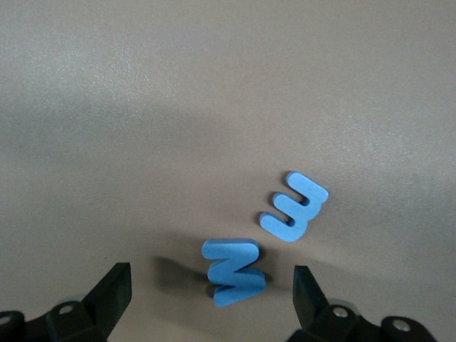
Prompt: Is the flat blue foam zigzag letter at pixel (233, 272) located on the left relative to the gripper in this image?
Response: Nope

